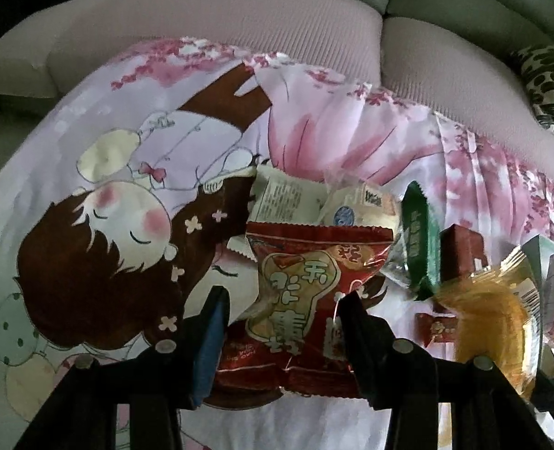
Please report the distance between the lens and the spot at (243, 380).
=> around 9.7 centimetres
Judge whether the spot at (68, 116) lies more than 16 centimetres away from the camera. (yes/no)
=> yes
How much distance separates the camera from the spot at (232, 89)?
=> around 28.9 centimetres
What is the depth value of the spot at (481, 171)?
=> around 28.7 centimetres
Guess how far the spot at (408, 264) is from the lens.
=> around 18.4 centimetres
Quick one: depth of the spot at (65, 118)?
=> around 24.8 centimetres
